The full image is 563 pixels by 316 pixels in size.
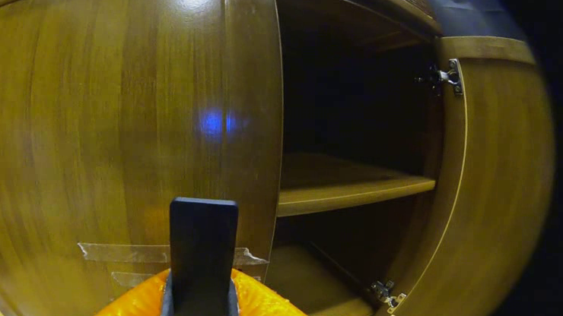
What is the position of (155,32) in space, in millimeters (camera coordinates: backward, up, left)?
(-118, 91, 71)

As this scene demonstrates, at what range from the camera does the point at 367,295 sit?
1.240 feet

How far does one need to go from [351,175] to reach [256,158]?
6.93 inches

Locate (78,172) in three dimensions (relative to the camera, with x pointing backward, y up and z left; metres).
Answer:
(-0.112, -0.010, 0.124)

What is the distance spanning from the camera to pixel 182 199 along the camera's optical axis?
0.359 ft

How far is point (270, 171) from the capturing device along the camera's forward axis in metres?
0.166

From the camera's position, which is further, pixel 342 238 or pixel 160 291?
pixel 342 238

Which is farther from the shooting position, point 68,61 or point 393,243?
point 393,243

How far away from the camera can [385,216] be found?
0.372 metres

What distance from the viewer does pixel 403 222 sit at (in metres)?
0.333

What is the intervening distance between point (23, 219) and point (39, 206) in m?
0.021

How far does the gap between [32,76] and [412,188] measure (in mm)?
369

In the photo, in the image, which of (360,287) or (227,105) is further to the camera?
(360,287)

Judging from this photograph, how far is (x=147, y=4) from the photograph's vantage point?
0.111 m

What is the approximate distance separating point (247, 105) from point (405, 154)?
278 mm

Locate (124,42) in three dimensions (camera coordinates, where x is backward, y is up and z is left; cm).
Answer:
(-11.1, 8.4, 8.9)

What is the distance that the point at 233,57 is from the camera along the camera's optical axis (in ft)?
0.469

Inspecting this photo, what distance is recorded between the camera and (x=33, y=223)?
0.094 m

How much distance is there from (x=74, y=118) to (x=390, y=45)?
0.390 meters

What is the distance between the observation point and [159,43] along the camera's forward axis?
121 mm

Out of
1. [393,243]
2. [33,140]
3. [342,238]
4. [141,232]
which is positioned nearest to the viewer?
[33,140]

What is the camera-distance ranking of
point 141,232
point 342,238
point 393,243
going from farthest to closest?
point 342,238 > point 393,243 > point 141,232

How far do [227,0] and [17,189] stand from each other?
208mm
